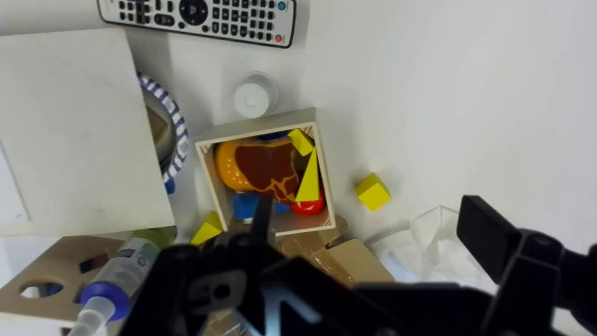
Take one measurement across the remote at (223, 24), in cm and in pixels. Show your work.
Real size ~ 18.8 cm
Edges: (116, 24), (294, 24)
Size in pixels = 294 - 116 = 178 px
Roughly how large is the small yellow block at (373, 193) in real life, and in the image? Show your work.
Real size ~ 3.8 cm
Edges: (362, 180), (382, 205)
Size in pixels = sqrt((382 - 362)**2 + (205 - 180)**2) = 32 px
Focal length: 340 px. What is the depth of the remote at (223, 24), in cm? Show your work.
Depth = focal length * real size / size in pixels = 340 * 18.8 / 178 = 35.9 cm
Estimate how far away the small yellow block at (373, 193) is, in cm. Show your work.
Depth = focal length * real size / size in pixels = 340 * 3.8 / 32 = 40.4 cm
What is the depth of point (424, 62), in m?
0.373
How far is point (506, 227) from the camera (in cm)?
12.6
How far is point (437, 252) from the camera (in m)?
0.466
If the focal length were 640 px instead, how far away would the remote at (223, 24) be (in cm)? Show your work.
Depth = focal length * real size / size in pixels = 640 * 18.8 / 178 = 67.6 cm
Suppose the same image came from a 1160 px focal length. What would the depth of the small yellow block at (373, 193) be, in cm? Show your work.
Depth = focal length * real size / size in pixels = 1160 * 3.8 / 32 = 137.8 cm
